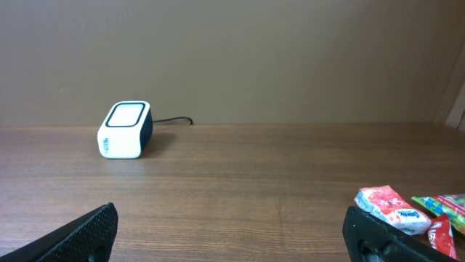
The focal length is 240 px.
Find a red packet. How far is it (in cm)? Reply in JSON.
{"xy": [439, 231], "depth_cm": 28.7}
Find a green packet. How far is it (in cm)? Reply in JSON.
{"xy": [447, 204], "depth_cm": 31.5}
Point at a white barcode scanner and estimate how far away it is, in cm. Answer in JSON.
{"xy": [126, 127], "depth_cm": 48.3}
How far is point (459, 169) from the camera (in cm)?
43.6
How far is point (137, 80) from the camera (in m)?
0.600
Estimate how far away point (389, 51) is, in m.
0.555
